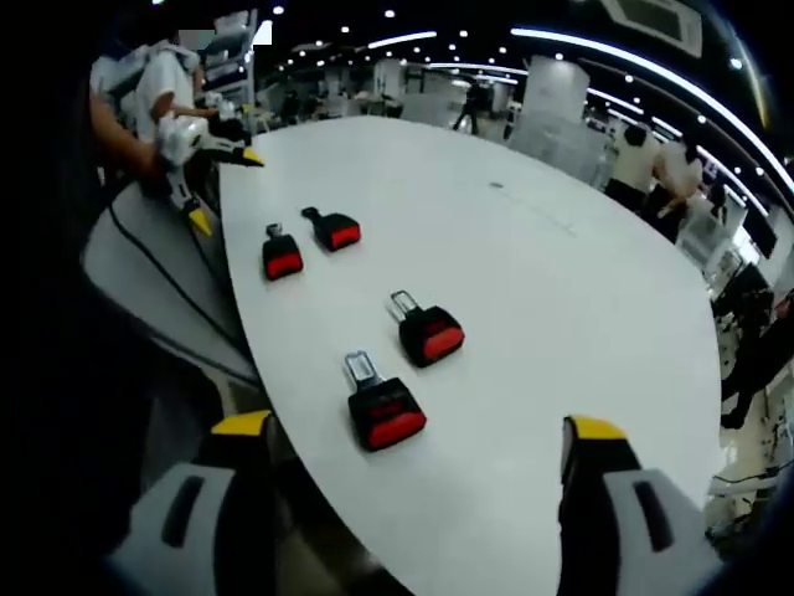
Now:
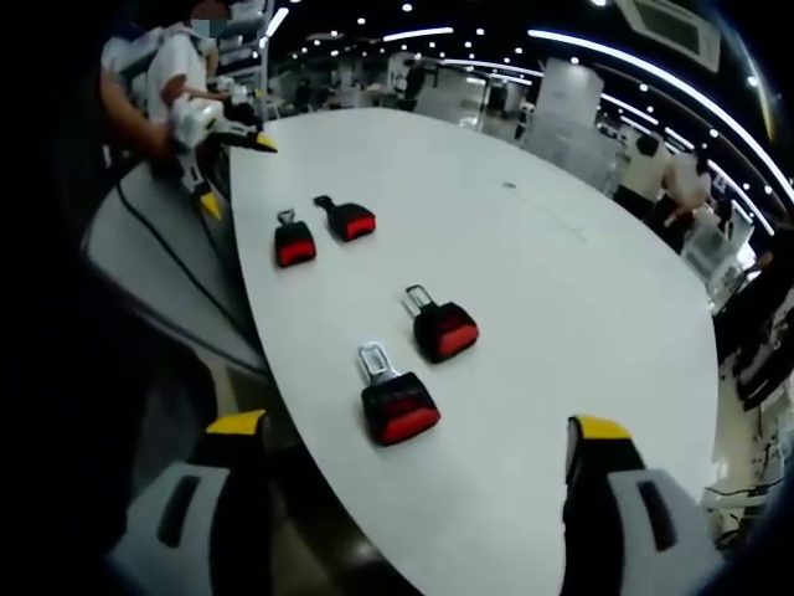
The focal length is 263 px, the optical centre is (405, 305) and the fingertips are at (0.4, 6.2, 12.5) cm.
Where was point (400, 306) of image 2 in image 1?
[385, 312]
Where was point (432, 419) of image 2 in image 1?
[418, 422]
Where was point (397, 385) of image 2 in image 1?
[383, 390]
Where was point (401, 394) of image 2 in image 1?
[386, 398]
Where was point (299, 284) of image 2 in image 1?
[288, 296]
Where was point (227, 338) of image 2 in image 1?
[220, 351]
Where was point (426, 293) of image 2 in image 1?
[411, 299]
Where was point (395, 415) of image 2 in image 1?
[380, 419]
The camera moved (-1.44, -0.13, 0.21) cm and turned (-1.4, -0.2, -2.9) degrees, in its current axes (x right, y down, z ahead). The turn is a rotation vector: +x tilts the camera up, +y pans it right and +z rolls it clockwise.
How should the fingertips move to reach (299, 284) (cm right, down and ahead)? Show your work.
Match in image 1: (288, 296)
Lens distortion: small
Without the rotation = (288, 296) rotated by (1.4, 0.2, 2.9) degrees = (290, 284)
Shift in x = 290 − 299 = -9 px, too small to triangulate
Depth by eye ≈ 29.2 cm
Right of the camera ≈ -12.4 cm
Down from the camera ≈ -2.4 cm
From the fingertips = (right, down, depth) − fingertips = (-12.4, -2.4, 29.2) − (0.4, 6.2, 12.5) = (-12.8, -8.6, 16.7) cm
Is that point where the fingertips would close? no
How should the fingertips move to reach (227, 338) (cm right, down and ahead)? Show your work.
Match in image 1: (220, 351)
Lens distortion: too large to triangulate
Depth by eye ≈ 20.4 cm
Right of the camera ≈ -16.6 cm
Down from the camera ≈ 3.1 cm
From the fingertips = (right, down, depth) − fingertips = (-16.6, 3.1, 20.4) − (0.4, 6.2, 12.5) = (-17.0, -3.1, 7.9) cm
Is that point where the fingertips would close? no
